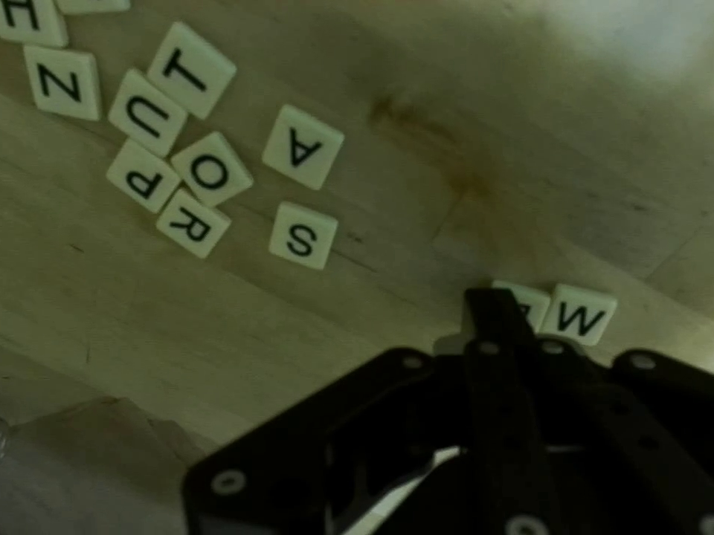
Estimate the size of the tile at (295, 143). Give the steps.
Real span ≈ 1.9 cm
Edge pixels: (271, 132), (332, 162)
Apparent span = √((332 - 271)² + (162 - 132)²) = 68 px
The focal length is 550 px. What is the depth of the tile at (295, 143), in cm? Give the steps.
Depth = focal length · real span / apparent span = 550 · 1.9 / 68 = 15.4 cm
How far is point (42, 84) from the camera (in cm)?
15.4
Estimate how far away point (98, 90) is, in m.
0.156
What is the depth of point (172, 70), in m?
0.147
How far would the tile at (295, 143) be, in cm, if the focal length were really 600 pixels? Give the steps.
Depth = focal length · real span / apparent span = 600 · 1.9 / 68 = 16.8 cm
